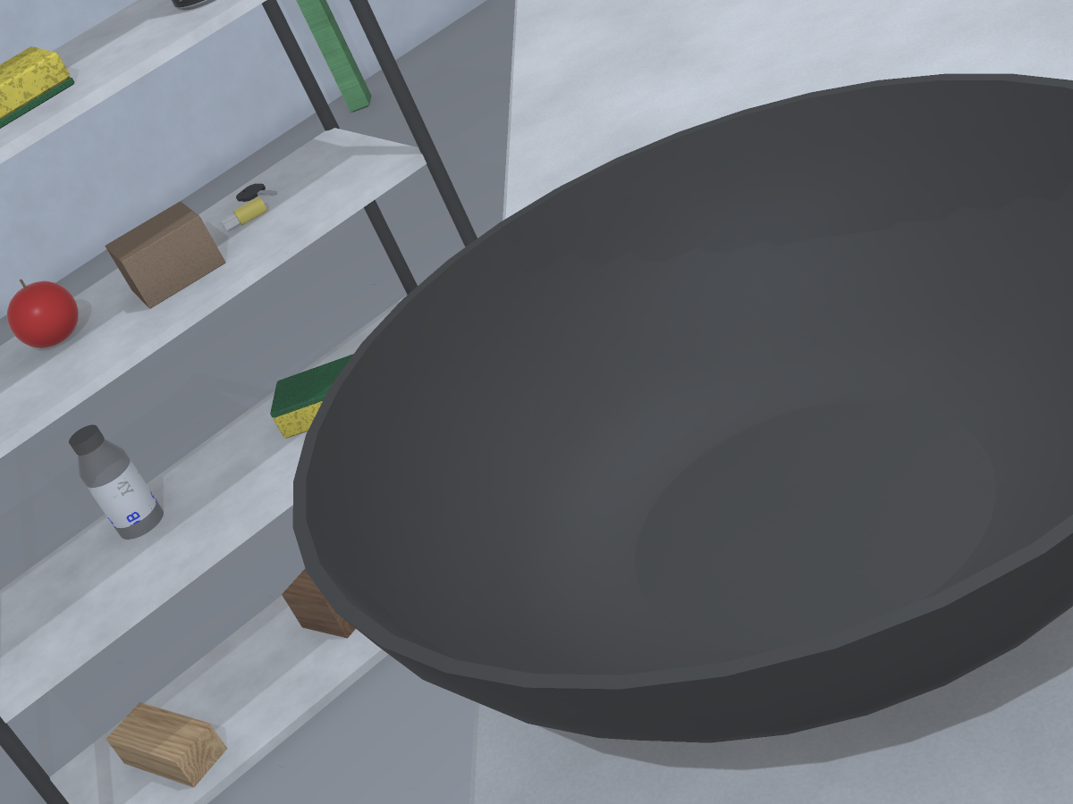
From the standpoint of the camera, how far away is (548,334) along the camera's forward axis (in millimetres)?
398

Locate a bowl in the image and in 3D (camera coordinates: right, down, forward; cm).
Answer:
(726, 423), at (4.5, 0.5, 38.3)

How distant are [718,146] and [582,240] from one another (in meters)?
0.041

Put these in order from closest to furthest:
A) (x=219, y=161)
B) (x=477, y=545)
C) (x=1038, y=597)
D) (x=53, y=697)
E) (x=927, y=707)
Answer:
1. (x=1038, y=597)
2. (x=927, y=707)
3. (x=477, y=545)
4. (x=53, y=697)
5. (x=219, y=161)

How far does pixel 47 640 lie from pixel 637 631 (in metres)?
1.235

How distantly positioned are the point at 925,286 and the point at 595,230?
3.24 inches

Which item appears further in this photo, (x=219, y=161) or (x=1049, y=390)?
(x=219, y=161)

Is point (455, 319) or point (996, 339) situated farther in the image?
point (455, 319)

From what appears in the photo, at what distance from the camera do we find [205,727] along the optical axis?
156.1cm

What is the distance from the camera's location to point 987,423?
34.7 centimetres

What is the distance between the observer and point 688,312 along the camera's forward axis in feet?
1.315

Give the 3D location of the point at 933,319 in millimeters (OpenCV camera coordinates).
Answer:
(93, -19, 374)

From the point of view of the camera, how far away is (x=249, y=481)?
1.562 m

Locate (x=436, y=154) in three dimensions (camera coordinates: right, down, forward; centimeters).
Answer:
(-9.4, -23.2, 150.4)

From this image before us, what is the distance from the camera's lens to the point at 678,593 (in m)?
0.341

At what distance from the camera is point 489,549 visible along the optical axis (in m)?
0.357

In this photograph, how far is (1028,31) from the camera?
1.638ft

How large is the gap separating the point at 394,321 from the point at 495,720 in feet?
0.324
